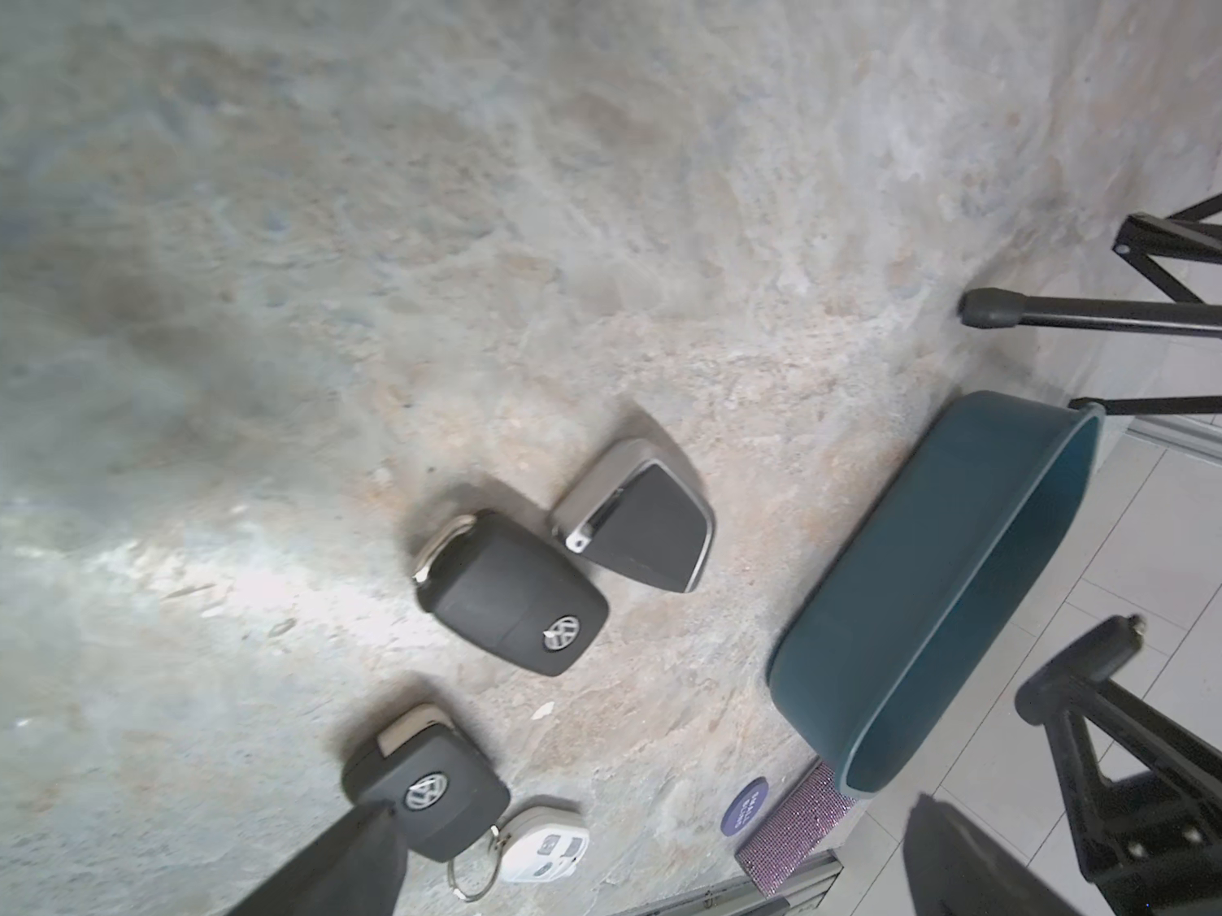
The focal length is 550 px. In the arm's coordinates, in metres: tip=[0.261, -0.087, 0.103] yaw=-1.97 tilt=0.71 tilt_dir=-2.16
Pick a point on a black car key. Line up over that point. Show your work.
Black car key: pixel (497, 583)
Going straight down, the gripper lands at: (470, 583)
Gap right in the picture ~ 0.007 m
Gap up in the picture ~ -0.003 m
Picture right, in the arm's axes = (cos(yaw), sin(yaw)) = (cos(-1.97), sin(-1.97)) = (-0.389, -0.921)
Picture up, in the arm's axes = (-sin(yaw), cos(yaw)) = (0.921, -0.389)
Move = gap right * picture right + gap up * picture up = 0.007 * (-0.389, -0.921) + (-0.003) * (0.921, -0.389) = (-0.005, -0.005) m
New position = tip + move = (0.261, -0.087) + (-0.005, -0.005) = (0.256, -0.092) m
Distance to move = sqrt((-0.005)**2 + (-0.005)**2) = 0.007 m
Already lined up (within 0.02 m)? 0.007 < 0.02, so yes
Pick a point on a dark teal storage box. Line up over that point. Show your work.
Dark teal storage box: pixel (915, 601)
Going straight down, the gripper lands at: (470, 583)
Gap right in the picture ~ 0.200 m
Gap up in the picture ~ -0.095 m
Picture right, in the arm's axes = (cos(yaw), sin(yaw)) = (cos(-1.97), sin(-1.97)) = (-0.389, -0.921)
Picture up, in the arm's axes = (-sin(yaw), cos(yaw)) = (0.921, -0.389)
Move = gap right * picture right + gap up * picture up = 0.200 * (-0.389, -0.921) + (-0.095) * (0.921, -0.389) = (-0.165, -0.147) m
New position = tip + move = (0.261, -0.087) + (-0.165, -0.147) = (0.096, -0.234) m
Distance to move = sqrt((-0.165)**2 + (-0.147)**2) = 0.221 m
Already lined up (within 0.02 m)? 0.221 >= 0.02, so no
